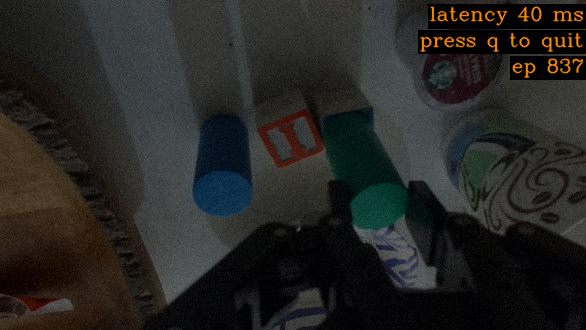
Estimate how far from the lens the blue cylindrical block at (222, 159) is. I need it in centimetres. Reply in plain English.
Somewhere near 18.4 cm.
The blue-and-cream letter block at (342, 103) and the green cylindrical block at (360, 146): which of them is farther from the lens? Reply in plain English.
It's the blue-and-cream letter block.
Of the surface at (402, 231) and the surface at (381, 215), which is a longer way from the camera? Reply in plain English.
It's the surface at (402, 231).
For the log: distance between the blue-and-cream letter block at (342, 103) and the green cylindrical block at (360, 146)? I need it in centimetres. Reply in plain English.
It comes to 4.3 cm.
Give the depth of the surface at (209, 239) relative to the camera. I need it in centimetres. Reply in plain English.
28.0 cm from the camera.
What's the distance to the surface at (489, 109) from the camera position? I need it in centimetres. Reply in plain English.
Close to 24.6 cm.
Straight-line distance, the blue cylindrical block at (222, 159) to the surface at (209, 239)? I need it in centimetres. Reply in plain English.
Best guess: 11.5 cm.
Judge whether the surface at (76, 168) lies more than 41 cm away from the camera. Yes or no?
No
